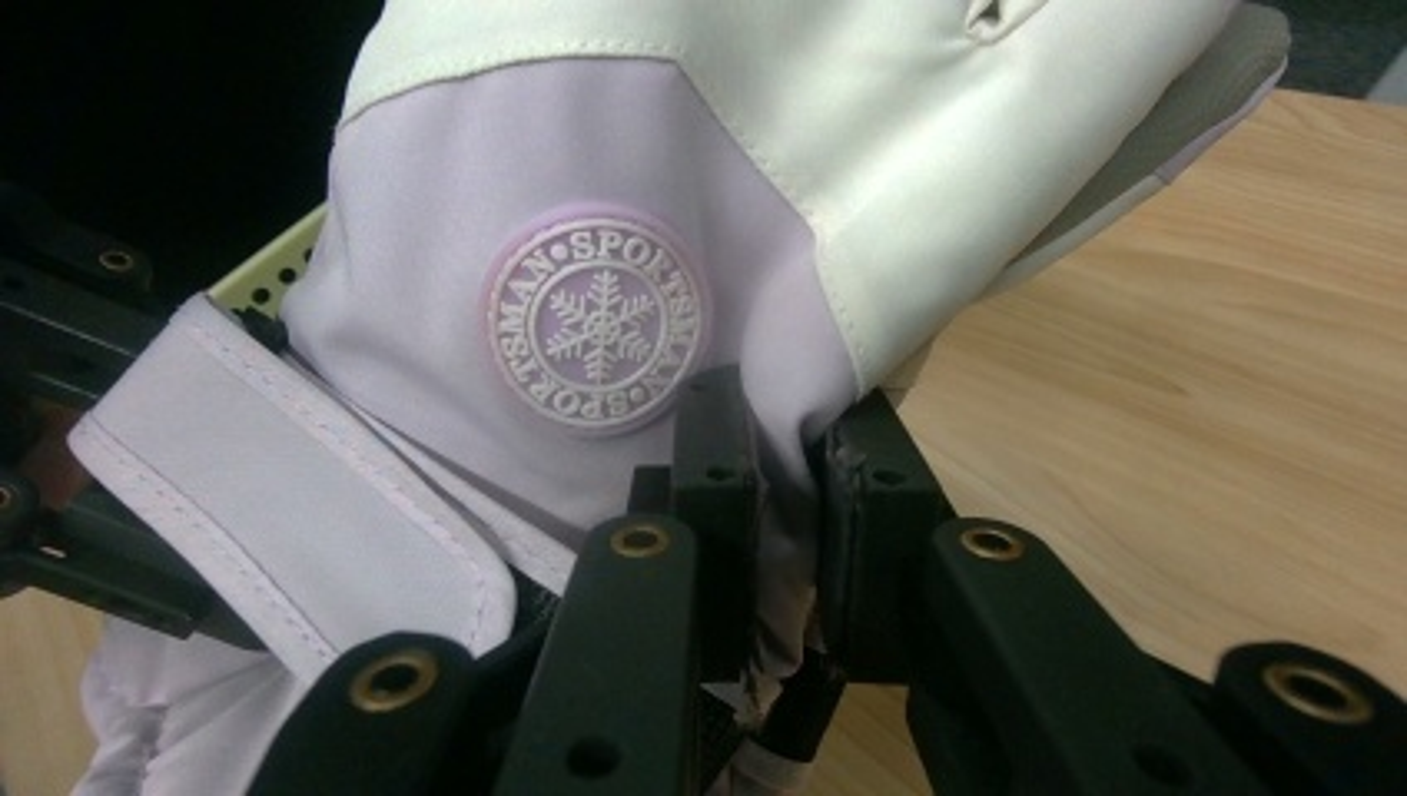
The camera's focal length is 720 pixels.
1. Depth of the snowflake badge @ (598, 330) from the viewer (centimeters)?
Looks like 9.1 cm.
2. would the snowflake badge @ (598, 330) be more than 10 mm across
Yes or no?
yes
